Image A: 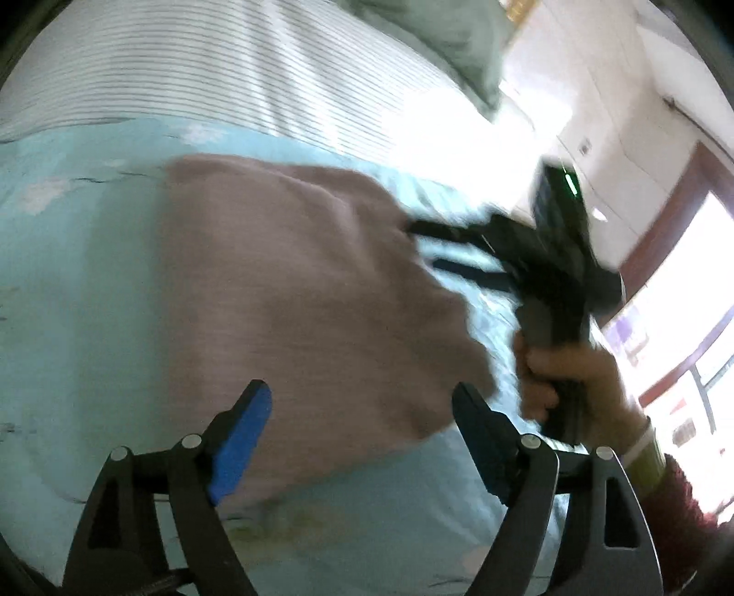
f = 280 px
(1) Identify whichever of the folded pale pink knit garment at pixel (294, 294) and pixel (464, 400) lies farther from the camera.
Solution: The folded pale pink knit garment at pixel (294, 294).
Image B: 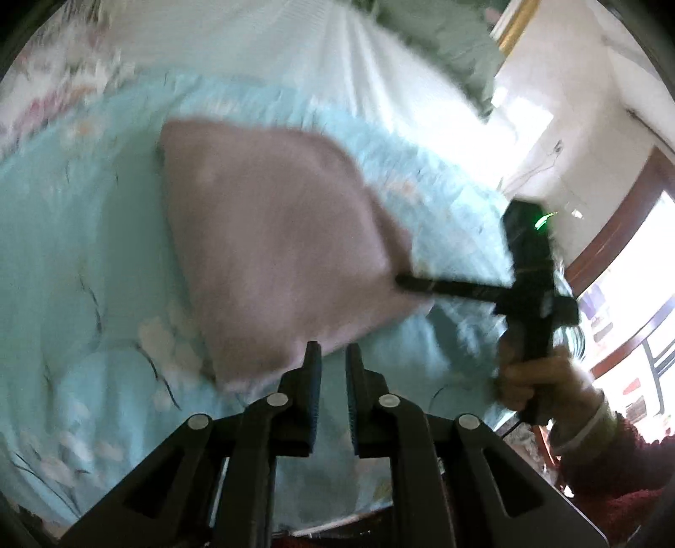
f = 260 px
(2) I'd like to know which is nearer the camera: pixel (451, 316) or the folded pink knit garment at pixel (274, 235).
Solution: The folded pink knit garment at pixel (274, 235).
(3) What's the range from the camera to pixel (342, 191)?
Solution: 25.8 cm.
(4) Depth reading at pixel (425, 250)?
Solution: 33.5 cm.
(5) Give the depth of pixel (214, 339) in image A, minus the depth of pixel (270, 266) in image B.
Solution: -2.6 cm.
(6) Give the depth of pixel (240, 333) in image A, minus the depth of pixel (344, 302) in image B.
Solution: -3.3 cm.
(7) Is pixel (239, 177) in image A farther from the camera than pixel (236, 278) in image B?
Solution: Yep.
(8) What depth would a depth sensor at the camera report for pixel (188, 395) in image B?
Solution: 12.5 cm.
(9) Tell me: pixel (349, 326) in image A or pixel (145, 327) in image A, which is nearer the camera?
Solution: Pixel (145, 327) in image A.
